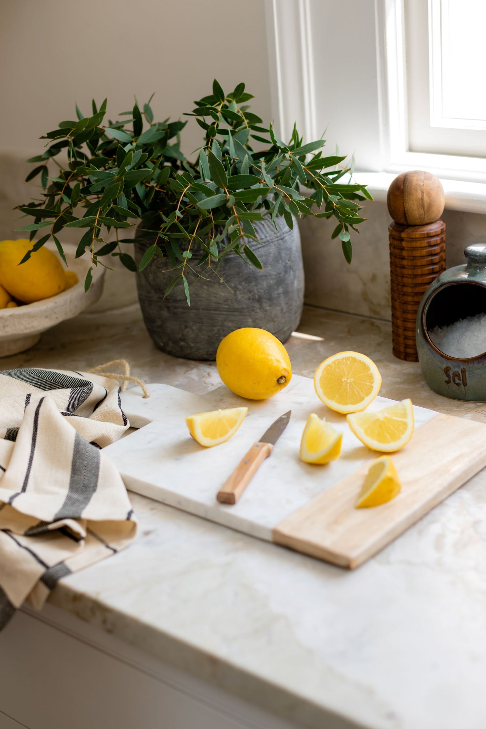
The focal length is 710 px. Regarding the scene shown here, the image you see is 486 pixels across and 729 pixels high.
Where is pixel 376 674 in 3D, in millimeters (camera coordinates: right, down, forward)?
(101, 236, 536)

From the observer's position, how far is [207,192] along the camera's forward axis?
0.92 m

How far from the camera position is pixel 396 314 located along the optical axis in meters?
1.08

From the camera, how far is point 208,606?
2.04 feet

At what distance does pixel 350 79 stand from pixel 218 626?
0.88 meters

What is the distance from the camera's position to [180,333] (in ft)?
3.70

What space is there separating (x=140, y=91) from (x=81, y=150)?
258mm

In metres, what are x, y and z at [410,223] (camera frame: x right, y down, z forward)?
(0.24, -0.20, 1.00)

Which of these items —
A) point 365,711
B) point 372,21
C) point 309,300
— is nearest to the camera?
point 365,711

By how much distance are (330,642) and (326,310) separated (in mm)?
831

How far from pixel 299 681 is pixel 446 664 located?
0.37 feet

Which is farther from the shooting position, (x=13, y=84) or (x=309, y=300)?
(x=13, y=84)

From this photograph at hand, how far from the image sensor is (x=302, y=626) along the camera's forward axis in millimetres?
588

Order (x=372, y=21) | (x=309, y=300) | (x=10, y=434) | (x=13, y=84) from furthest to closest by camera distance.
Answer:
(x=13, y=84) → (x=309, y=300) → (x=372, y=21) → (x=10, y=434)

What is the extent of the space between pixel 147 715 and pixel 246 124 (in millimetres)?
788

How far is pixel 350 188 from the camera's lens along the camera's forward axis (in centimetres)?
100

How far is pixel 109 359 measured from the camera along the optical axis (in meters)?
1.22

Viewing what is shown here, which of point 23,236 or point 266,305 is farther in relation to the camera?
point 23,236

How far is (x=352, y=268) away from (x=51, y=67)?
837 mm

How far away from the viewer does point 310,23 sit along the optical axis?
114 cm

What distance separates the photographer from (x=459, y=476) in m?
0.76

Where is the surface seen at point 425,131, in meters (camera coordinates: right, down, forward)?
(0.30, -0.38, 1.14)

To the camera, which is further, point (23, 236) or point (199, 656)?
point (23, 236)
